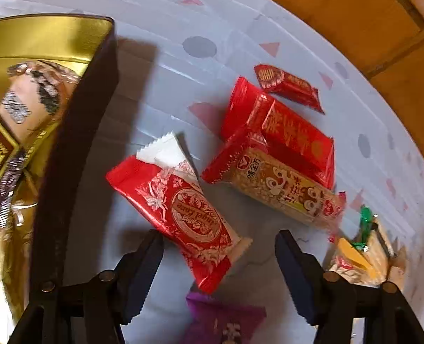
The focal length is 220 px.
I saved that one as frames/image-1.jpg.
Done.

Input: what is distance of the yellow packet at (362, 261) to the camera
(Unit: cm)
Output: 15.1 cm
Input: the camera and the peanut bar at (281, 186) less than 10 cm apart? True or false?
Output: false
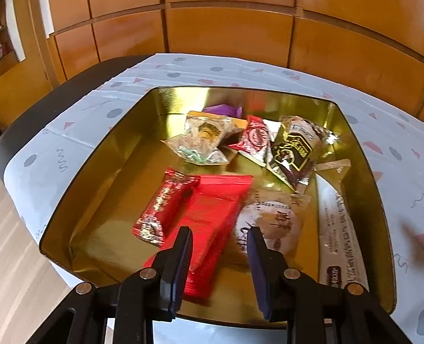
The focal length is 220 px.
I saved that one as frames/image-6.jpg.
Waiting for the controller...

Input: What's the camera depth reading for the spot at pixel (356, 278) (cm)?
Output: 12.6 cm
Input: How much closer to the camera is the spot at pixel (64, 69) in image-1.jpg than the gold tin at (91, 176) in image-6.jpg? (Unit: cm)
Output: 9.6 cm
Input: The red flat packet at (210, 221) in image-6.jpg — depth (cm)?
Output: 16.8 cm
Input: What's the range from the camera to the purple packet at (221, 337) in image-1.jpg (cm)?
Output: 9.9 cm
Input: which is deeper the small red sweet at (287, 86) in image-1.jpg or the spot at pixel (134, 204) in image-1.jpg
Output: the small red sweet at (287, 86) in image-1.jpg
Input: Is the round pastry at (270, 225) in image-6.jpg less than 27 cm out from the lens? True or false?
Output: true
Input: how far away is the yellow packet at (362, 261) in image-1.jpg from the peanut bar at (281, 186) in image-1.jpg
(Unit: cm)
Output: 12.1 cm
